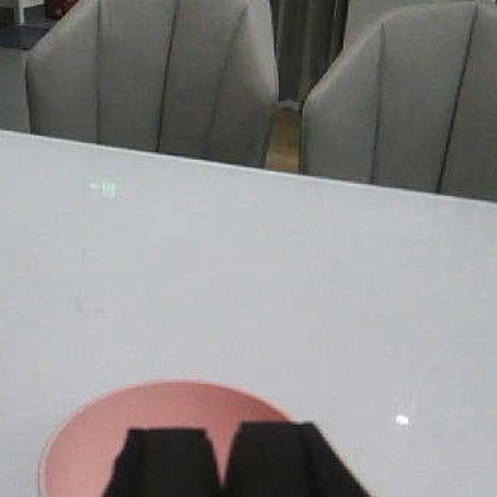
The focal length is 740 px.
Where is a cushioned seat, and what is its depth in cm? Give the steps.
Pixel: (160, 64)
Edges: (39, 42), (276, 76)
Size in pixels = √((276 - 39)² + (76 - 42)²) = 239 px
True size ≈ 41.9 cm
Depth = focal length · true size / size in pixels = 740 · 41.9 / 239 = 129.7 cm
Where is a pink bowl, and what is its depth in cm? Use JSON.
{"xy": [80, 454], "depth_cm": 39.1}
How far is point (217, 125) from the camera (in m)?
1.29
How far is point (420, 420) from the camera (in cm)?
49.3
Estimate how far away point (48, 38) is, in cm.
128.6
